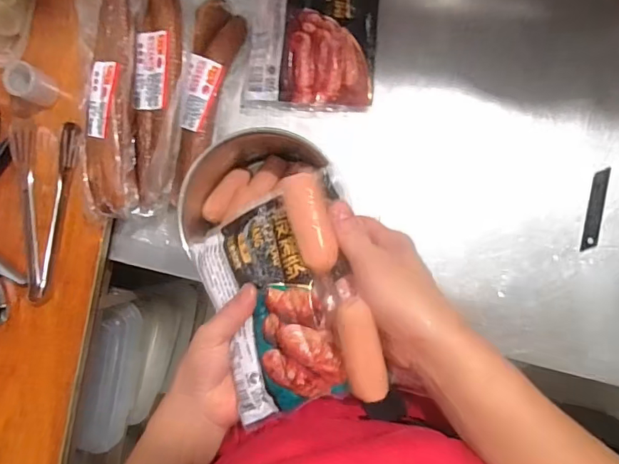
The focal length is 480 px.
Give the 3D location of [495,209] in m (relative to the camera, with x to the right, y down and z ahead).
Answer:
(0.211, -0.024, 0.591)

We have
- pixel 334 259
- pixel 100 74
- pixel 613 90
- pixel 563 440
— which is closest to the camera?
pixel 563 440

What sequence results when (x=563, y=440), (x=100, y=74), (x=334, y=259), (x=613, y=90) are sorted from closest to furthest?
(x=563, y=440) → (x=334, y=259) → (x=100, y=74) → (x=613, y=90)

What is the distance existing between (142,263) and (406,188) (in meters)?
0.35

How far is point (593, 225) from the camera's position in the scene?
0.59m

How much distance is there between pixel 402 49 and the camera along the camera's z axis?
23.31 inches

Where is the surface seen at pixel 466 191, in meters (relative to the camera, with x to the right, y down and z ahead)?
(0.179, -0.045, 0.597)

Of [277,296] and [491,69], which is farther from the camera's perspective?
[491,69]

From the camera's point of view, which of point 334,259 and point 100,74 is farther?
point 100,74

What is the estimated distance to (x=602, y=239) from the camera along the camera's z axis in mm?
587

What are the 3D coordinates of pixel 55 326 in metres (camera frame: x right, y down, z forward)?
(-0.339, 0.125, 0.597)

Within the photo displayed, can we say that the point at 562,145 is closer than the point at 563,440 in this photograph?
No

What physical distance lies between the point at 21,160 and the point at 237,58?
0.961ft

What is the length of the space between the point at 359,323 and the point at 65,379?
1.460 ft

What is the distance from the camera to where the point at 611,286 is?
0.58m

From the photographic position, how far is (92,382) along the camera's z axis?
77.0 cm

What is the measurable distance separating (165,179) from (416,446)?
1.300 ft

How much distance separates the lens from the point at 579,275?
23.02 inches

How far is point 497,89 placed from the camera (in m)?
0.61

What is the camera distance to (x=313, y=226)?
0.38m

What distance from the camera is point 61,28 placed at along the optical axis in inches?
23.53

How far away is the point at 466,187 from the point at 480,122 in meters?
0.08

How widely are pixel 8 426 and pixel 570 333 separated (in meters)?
0.71
